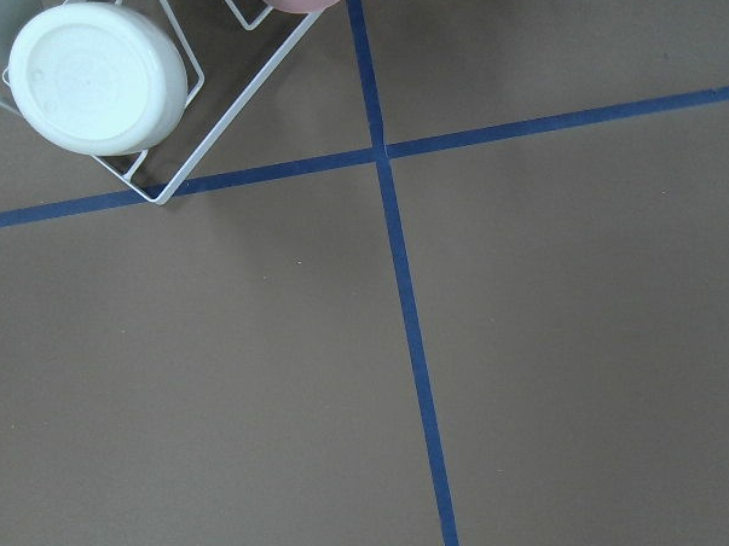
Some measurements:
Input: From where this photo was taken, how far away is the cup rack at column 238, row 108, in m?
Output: 0.376
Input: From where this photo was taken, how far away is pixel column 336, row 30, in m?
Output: 0.381
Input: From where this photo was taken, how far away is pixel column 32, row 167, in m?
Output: 0.375
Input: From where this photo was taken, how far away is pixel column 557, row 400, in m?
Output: 0.383
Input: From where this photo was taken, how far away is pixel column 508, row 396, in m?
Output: 0.382
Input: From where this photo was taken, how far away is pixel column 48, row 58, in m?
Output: 0.214
